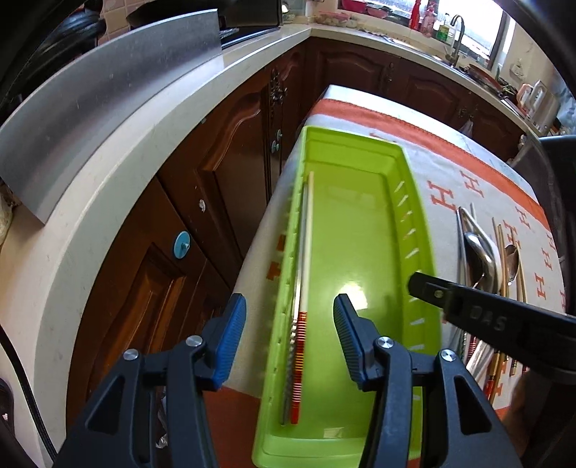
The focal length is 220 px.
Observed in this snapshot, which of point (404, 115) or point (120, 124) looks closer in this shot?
point (120, 124)

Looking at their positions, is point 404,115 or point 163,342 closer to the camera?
point 163,342

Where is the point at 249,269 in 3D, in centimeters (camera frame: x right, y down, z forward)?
(-3.2, 2.2, 19.1)

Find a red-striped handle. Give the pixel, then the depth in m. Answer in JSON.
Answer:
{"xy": [306, 259], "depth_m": 0.186}

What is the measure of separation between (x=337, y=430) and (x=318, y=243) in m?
0.164

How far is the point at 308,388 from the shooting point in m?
0.141

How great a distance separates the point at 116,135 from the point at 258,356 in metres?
0.231

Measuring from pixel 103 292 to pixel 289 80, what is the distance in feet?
2.305

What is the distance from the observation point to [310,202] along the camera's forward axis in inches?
8.43

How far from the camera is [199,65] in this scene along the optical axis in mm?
221

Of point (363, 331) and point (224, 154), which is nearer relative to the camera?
point (363, 331)

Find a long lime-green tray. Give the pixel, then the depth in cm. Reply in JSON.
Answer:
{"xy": [360, 223], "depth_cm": 21.3}

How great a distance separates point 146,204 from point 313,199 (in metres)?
0.170

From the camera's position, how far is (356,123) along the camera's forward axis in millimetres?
310

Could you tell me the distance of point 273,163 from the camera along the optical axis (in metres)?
0.644

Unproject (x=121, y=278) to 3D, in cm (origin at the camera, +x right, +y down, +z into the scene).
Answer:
(-16.1, 3.3, 17.1)

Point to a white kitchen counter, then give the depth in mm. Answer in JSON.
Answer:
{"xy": [107, 172], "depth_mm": 116}

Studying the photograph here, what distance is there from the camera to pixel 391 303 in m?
0.176

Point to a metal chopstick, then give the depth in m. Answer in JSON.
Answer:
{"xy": [298, 288], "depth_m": 0.175}

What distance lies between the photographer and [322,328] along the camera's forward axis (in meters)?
0.164

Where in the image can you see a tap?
[462,39]

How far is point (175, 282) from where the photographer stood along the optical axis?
0.288m
